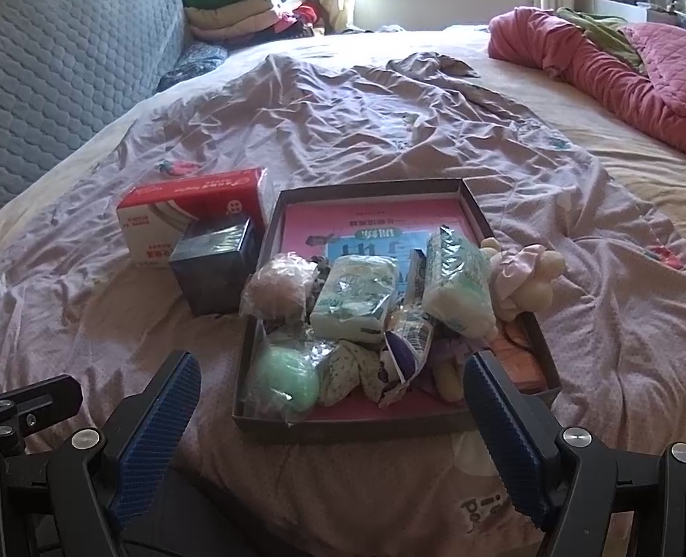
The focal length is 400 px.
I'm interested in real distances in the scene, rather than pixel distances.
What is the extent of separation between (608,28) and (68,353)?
1.459 meters

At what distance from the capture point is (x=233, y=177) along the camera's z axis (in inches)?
16.86

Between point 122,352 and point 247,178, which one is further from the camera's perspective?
point 247,178

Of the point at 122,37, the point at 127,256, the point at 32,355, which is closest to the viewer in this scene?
the point at 32,355

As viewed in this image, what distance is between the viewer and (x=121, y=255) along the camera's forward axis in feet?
1.525

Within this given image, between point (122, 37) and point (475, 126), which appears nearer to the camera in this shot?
point (475, 126)

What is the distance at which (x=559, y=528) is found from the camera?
0.175ft

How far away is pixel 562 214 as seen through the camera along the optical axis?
1.378 feet

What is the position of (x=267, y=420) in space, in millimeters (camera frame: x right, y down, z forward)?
(-49, 94, 249)

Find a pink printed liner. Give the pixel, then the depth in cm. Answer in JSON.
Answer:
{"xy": [329, 217], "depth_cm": 47.0}

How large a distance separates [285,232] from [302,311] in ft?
0.576

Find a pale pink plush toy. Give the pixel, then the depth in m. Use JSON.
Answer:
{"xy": [530, 273], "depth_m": 0.277}

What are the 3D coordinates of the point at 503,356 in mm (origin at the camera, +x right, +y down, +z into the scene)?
(118, 59, 278)

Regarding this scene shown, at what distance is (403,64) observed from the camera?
0.917 meters

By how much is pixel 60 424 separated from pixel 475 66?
1250mm

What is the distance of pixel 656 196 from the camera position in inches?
17.58

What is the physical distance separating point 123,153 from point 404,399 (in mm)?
734

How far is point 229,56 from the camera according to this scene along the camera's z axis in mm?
1618

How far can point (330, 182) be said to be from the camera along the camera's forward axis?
0.526m
